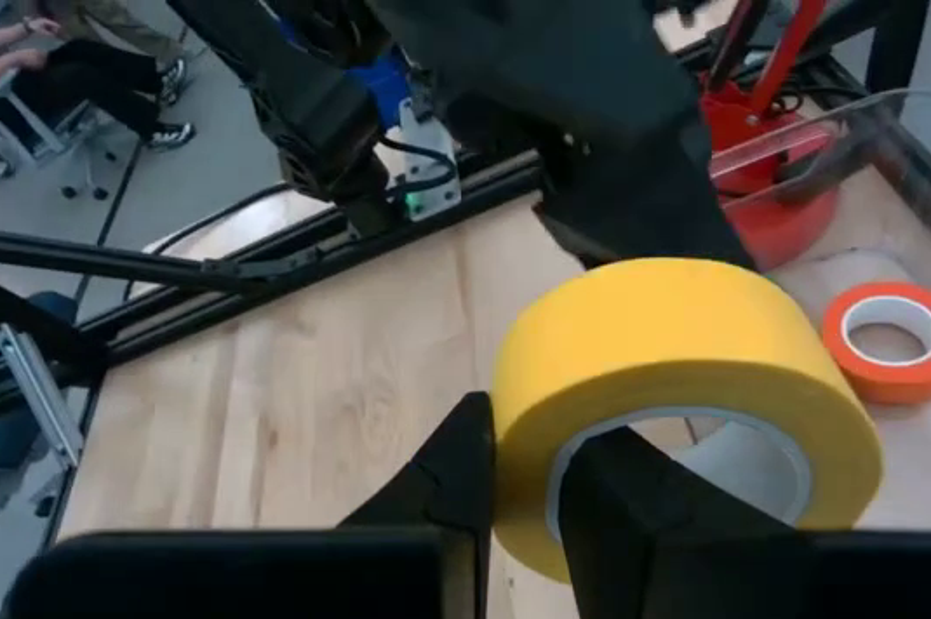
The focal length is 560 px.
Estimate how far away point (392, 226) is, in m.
0.515
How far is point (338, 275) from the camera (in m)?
0.543
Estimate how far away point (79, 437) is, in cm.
56.4
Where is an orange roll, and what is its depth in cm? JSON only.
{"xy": [900, 305], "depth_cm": 30.5}
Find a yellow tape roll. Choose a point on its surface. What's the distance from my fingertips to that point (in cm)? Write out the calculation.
Where the fingertips would meet: pixel (516, 412), depth: about 10.9 cm
Yellow tape roll: pixel (672, 338), depth: about 7.5 cm
Forward = object depth - fingertip depth = 7.5 - 10.9 = -3.4 cm
Right of the fingertips: about 1.8 cm
Down from the fingertips: about -1.6 cm
Distance = sqrt(forward^2 + right^2 + down^2) = sqrt((-3.4)^2 + 1.8^2 + (-1.6)^2) = 4.2 cm
